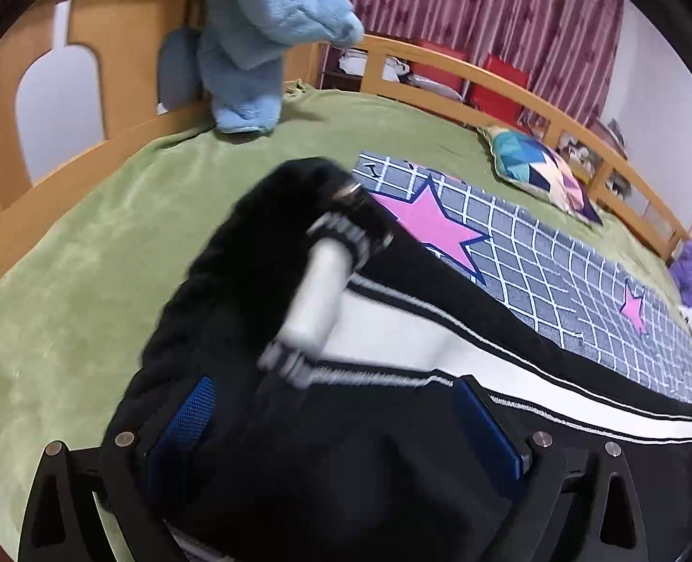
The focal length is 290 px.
How far away does the point at (190, 140) sit from the point where this was shot?
(1) 40 cm (2) 75 cm (3) 21 cm (4) 11 cm
(1)
How far is the point at (524, 243) from where the picture was taken?
(1) 55 cm (2) 27 cm (3) 19 cm (4) 39 cm
(4)
which one closer to camera, the point at (546, 262) or the point at (525, 118)?
(1) the point at (525, 118) (2) the point at (546, 262)
(2)
